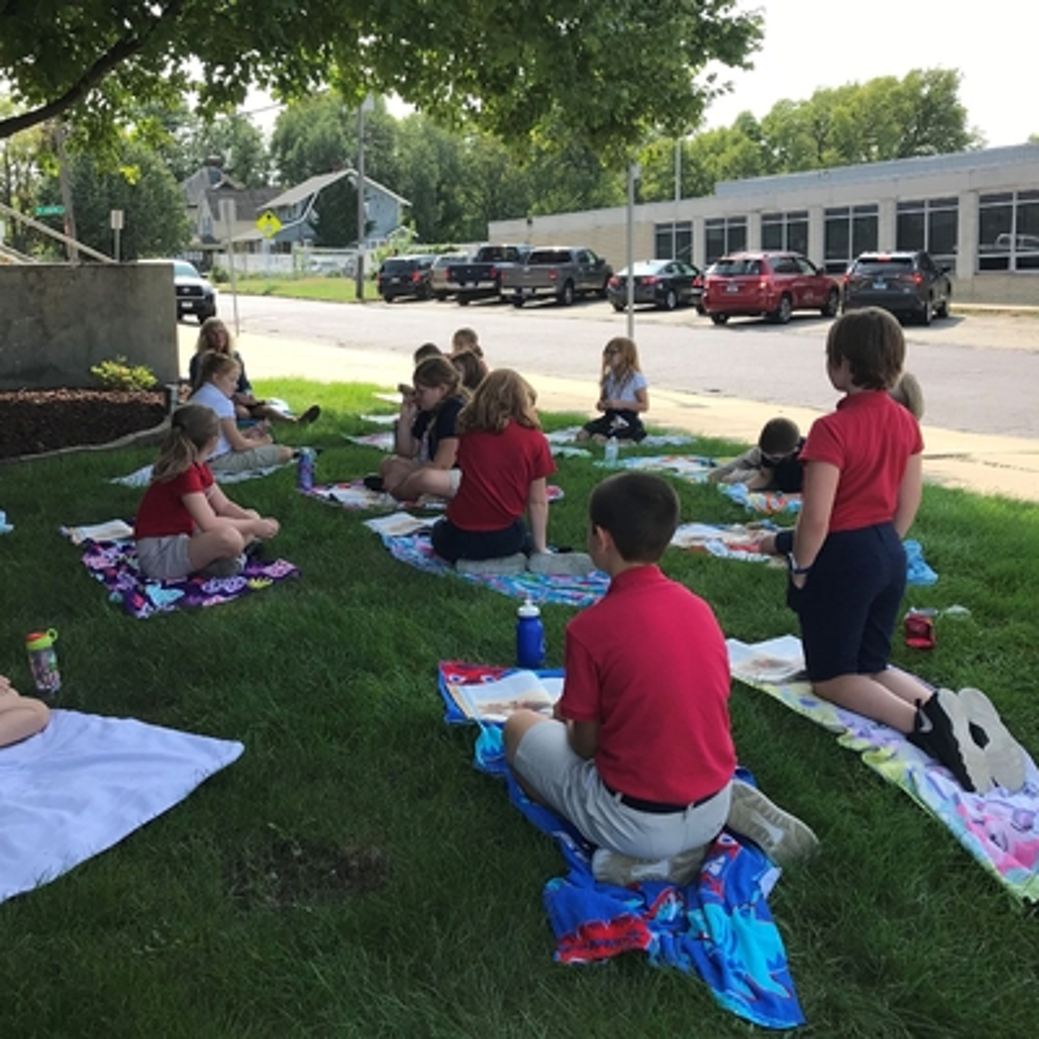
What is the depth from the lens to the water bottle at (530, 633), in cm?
509.8
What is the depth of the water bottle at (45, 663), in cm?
504.7
